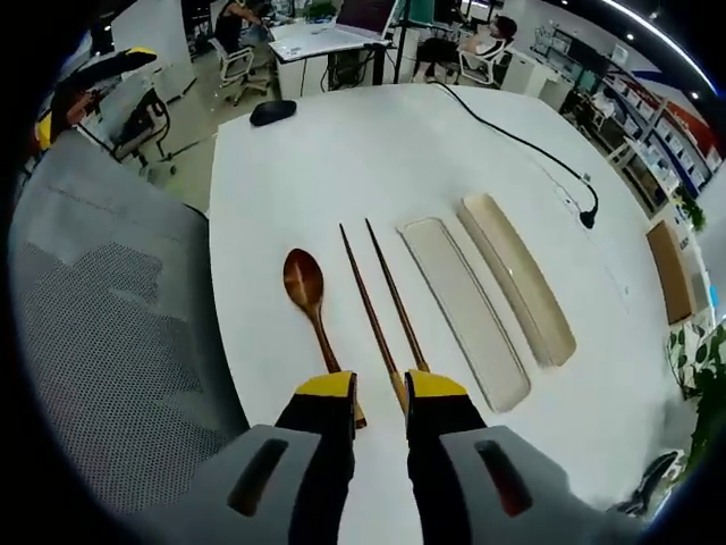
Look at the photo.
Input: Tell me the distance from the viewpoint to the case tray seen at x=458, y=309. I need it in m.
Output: The camera is 0.238 m from the case tray seen at x=458, y=309.
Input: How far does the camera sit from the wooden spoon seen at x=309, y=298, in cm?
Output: Somewhere near 22.4 cm.
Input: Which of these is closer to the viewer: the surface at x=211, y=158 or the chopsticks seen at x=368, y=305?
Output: Closer: the chopsticks seen at x=368, y=305
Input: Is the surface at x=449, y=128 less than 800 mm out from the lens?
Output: yep
